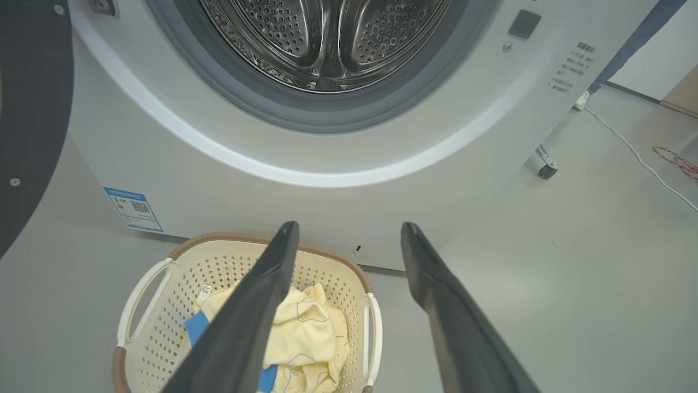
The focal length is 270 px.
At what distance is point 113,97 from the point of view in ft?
0.984

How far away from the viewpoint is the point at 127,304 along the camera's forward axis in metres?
0.298

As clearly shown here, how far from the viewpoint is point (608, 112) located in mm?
2008

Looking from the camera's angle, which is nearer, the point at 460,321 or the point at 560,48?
the point at 460,321

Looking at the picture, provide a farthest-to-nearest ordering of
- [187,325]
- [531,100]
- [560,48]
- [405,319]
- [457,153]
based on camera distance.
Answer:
[405,319] > [187,325] > [457,153] > [531,100] > [560,48]

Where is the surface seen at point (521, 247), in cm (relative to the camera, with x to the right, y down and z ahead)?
(50.8, 11.6, 77.2)

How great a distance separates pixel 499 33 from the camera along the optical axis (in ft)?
0.850

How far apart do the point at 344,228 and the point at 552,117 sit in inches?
12.89

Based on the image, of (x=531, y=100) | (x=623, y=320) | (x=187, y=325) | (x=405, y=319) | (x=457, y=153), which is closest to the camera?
(x=531, y=100)

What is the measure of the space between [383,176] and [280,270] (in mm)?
312

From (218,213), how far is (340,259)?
222 millimetres

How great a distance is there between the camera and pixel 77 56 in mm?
266

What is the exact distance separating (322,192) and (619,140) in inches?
87.08

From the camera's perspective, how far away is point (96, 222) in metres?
0.529

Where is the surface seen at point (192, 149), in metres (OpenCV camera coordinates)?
(-0.209, -0.078, 0.352)

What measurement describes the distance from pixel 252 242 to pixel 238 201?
0.070m

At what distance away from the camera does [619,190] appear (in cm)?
116.8

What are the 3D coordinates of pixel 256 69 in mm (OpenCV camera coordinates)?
(-114, -171, 325)

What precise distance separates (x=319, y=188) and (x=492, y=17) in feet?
0.922

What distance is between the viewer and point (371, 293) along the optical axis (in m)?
0.394

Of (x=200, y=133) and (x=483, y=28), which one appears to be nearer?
(x=483, y=28)

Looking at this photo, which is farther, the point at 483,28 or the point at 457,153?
the point at 457,153

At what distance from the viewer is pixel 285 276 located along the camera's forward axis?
0.288 ft
